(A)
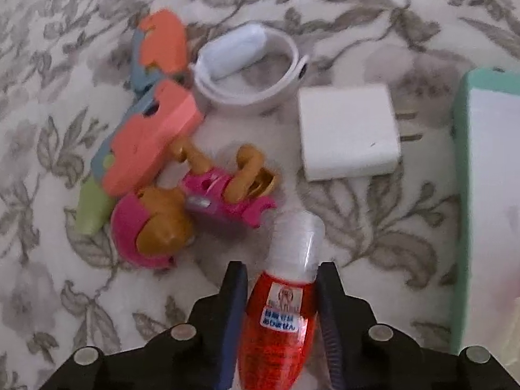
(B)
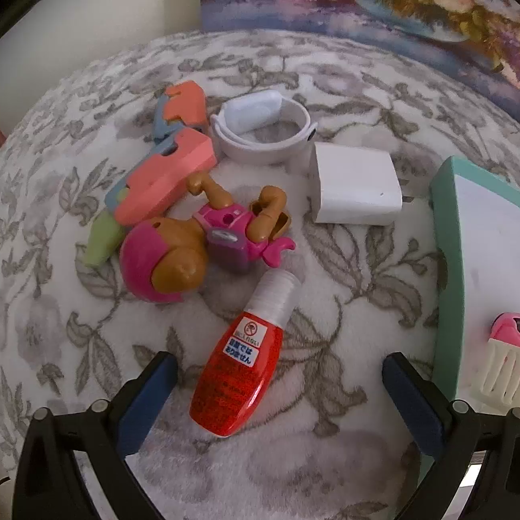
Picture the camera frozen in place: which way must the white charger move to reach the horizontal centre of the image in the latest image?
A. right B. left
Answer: B.
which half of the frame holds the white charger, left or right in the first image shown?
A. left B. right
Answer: B.
